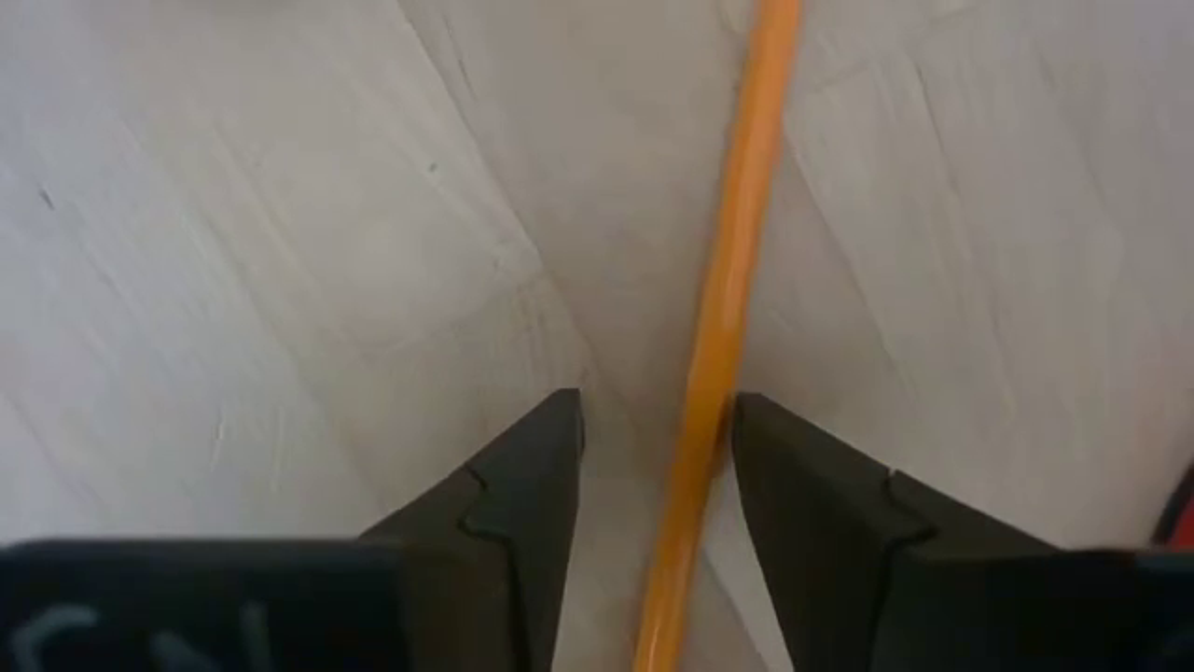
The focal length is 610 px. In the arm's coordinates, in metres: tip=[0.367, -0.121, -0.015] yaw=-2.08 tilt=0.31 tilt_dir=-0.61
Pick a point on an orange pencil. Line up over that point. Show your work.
Orange pencil: at (724, 355)
Where the gripper would land: (653, 437)
Error right in the picture ≈ 0.011 m
Error up in the picture ≈ 0.015 m
Picture right, in the arm's axes = (cos(yaw), sin(yaw)) = (cos(-2.08), sin(-2.08)) = (-0.487, -0.873)
Picture up, in the arm's axes = (-sin(yaw), cos(yaw)) = (0.873, -0.487)
Move = error right × picture right + error up × picture up = 0.011 × (-0.487, -0.873) + 0.015 × (0.873, -0.487) = (0.008, -0.017) m
Goal = tip + move = (0.367, -0.121) + (0.008, -0.017) = (0.375, -0.138) m
Distance to move = √(0.008² + (-0.017)²) = 0.019 m
Lined up to begin with (within 0.02 m)? 0.019 < 0.02, so yes
